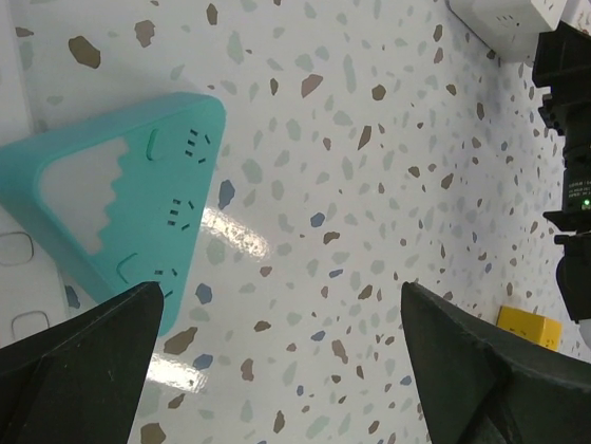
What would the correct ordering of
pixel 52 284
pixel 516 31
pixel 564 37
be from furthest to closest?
pixel 516 31, pixel 564 37, pixel 52 284

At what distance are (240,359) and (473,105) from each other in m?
0.38

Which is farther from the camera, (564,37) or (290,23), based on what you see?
(564,37)

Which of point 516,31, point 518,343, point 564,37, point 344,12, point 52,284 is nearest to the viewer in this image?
point 518,343

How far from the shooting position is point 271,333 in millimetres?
336

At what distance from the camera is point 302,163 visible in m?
0.34

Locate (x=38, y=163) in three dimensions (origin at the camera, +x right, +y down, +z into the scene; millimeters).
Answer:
(-100, -23, 159)

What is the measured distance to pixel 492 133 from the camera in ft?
1.64

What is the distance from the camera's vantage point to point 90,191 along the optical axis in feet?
0.60

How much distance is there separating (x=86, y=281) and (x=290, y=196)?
0.17m

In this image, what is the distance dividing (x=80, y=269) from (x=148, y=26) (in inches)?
6.17

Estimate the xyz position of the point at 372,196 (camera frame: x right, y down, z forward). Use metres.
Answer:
(0.072, -0.024, 0.387)

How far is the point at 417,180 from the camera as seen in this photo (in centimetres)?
42.5

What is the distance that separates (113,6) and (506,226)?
507mm

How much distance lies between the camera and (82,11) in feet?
0.78

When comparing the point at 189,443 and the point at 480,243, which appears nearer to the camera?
the point at 189,443

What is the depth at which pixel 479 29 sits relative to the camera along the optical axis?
44.0 centimetres

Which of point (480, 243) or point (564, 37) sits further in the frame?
point (480, 243)

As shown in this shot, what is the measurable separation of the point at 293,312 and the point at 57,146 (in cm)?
22.8

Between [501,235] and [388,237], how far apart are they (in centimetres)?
22.2

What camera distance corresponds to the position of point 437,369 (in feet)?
0.36

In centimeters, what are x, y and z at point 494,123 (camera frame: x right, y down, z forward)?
(24.6, -12.2, 50.1)

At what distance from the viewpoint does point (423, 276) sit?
44.6 cm
